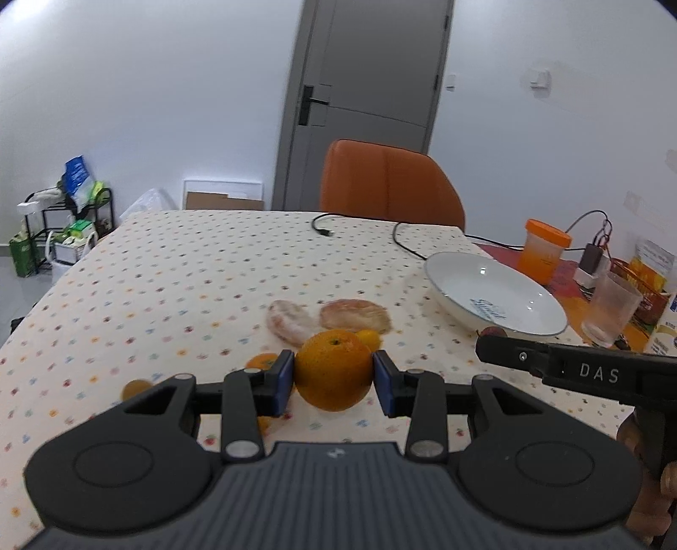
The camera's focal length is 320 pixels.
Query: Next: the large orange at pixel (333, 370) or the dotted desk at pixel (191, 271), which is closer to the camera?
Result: large orange
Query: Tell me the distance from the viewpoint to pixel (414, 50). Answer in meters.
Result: 1.440
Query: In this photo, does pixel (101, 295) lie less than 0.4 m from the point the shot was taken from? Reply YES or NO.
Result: YES
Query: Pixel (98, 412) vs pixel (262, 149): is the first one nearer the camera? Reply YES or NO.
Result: YES
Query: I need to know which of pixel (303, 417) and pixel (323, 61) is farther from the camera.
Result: pixel (323, 61)
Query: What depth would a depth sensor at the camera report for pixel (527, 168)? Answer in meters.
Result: 1.023
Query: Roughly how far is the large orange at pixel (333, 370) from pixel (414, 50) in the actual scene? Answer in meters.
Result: 1.979
